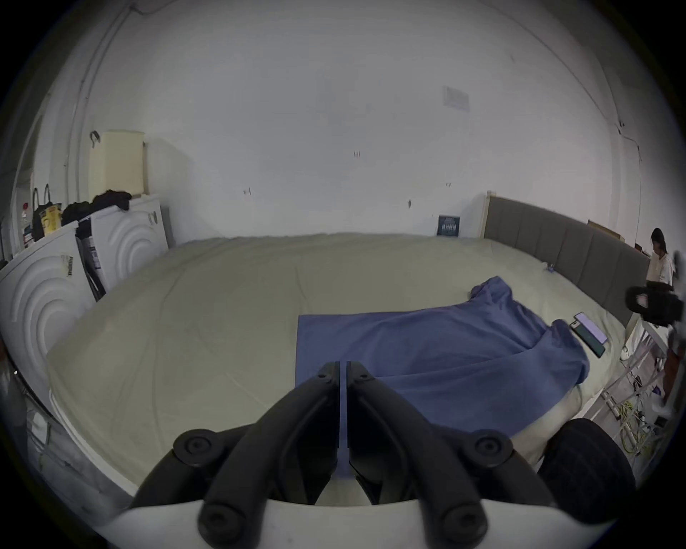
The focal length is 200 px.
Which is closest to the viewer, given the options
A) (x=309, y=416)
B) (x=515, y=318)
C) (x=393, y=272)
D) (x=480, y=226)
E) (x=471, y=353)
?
(x=309, y=416)

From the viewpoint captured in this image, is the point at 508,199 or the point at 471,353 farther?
the point at 508,199

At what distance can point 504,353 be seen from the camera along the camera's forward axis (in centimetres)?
30.9

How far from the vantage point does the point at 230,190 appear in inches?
40.20

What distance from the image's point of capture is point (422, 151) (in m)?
1.02

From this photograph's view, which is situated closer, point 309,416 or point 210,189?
point 309,416

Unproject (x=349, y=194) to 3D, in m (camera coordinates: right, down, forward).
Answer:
(0.036, -0.467, 1.109)

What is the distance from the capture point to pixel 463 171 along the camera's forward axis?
3.549 ft

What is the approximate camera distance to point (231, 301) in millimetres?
472

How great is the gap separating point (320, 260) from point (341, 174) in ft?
2.00

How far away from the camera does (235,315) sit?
1.399ft

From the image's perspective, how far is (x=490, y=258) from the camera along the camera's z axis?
78.9cm

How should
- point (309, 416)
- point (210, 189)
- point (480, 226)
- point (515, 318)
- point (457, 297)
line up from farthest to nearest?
point (480, 226) → point (210, 189) → point (457, 297) → point (515, 318) → point (309, 416)

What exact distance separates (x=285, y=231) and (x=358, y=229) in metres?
0.44

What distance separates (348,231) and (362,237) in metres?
0.20

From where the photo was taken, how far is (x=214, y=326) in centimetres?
38.3

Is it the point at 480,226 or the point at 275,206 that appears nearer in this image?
the point at 275,206

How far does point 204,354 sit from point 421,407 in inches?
15.30

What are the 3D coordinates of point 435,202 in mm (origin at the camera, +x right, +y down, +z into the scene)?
(594, -469, 1168)

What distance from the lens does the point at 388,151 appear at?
1.02 m

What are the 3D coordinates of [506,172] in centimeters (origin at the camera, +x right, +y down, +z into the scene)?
(124.5, -78.1, 108.4)

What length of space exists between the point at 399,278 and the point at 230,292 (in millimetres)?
502

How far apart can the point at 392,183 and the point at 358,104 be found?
20.44 inches
